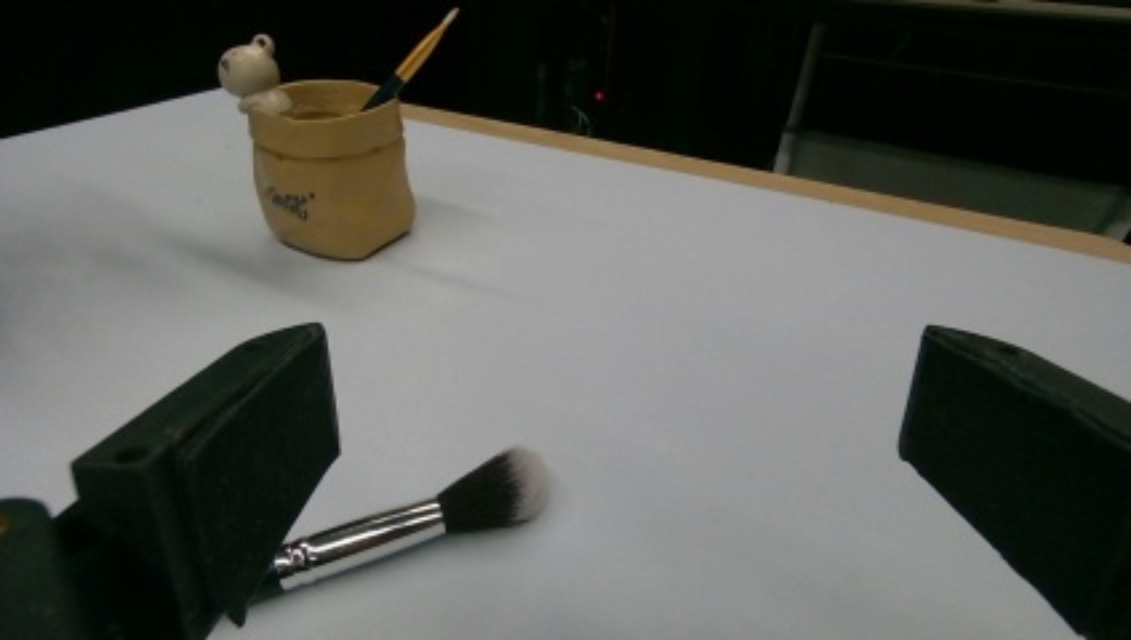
Does the width of the tan pouch-shaped cup at (332, 166) exceed 4 cm? Reply YES or NO. Answer: YES.
Tell me the distance from the viewpoint to the tan pouch-shaped cup at (332, 166). In cm, please. Roughly is fine. Answer: 28 cm.
Which is farther out, the small pale figurine at (252, 70) or the black-handled makeup brush at (412, 521)? Answer: The small pale figurine.
